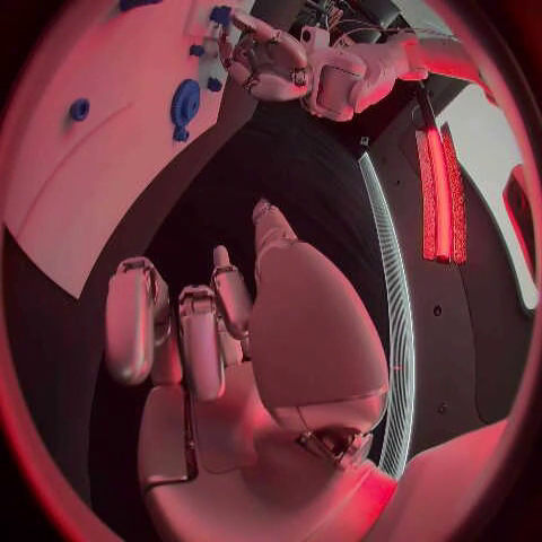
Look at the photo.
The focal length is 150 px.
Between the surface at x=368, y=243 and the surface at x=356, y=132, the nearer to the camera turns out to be the surface at x=368, y=243.
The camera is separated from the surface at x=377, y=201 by 1.43 meters.
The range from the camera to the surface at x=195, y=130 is 0.23 meters.
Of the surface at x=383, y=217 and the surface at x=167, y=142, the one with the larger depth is the surface at x=383, y=217.
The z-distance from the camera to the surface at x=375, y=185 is 1.52 meters.
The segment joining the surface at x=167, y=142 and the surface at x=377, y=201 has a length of 1.98 meters.
